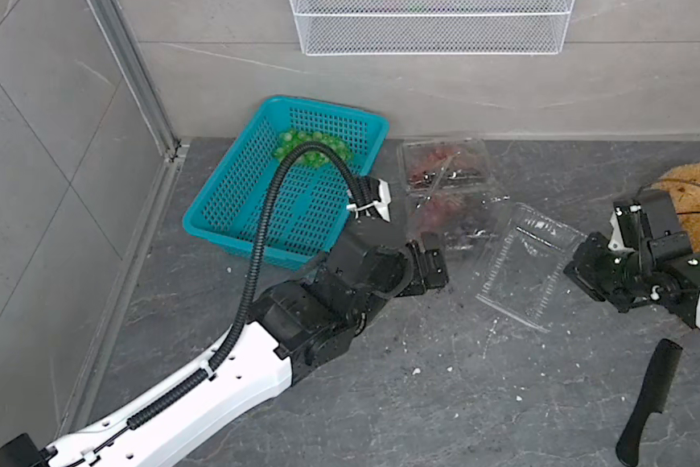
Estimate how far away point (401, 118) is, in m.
1.249
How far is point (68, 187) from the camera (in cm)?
93.4
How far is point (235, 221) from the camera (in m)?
1.090
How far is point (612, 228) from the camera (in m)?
1.092
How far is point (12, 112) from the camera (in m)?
0.804
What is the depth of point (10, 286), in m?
0.809
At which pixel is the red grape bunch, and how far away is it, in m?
(450, 169), 1.084 m
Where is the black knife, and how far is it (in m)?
(627, 449), 0.840 m
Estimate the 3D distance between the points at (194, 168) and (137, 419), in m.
0.825
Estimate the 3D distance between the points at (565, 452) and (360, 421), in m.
0.300
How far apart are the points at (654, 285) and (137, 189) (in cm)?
100.7
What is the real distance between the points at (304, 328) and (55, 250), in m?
0.551
